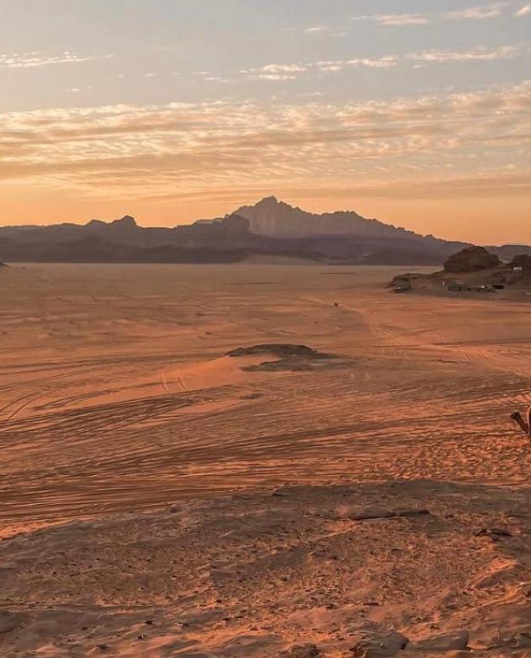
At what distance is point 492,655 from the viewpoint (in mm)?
9885

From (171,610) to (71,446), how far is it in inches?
546

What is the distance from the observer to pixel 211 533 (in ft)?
50.2

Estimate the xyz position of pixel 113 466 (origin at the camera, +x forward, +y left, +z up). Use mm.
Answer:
(23111, 3416, -3061)

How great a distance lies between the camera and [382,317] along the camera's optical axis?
252ft

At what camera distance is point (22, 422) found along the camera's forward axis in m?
29.4

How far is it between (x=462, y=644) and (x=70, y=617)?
4559 mm

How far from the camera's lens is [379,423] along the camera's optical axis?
28.4 metres

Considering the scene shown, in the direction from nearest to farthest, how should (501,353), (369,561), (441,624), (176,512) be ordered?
1. (441,624)
2. (369,561)
3. (176,512)
4. (501,353)

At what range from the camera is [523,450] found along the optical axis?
2412cm

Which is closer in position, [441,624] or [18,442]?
[441,624]

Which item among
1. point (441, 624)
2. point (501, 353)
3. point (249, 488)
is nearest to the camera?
point (441, 624)

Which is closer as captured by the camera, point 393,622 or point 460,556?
point 393,622

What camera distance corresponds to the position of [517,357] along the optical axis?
163 ft

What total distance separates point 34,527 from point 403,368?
25.9 meters

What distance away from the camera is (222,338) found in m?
57.1

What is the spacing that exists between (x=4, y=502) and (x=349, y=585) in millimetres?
9050

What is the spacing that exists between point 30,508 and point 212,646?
29.8ft

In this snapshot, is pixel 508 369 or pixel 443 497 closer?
pixel 443 497

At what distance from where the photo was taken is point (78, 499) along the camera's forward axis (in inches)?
775

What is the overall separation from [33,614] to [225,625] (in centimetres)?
226

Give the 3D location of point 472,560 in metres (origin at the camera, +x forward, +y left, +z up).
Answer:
(13.72, -2.76, -3.06)

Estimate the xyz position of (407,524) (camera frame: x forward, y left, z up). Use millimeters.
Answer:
(15498, -2149, -2930)
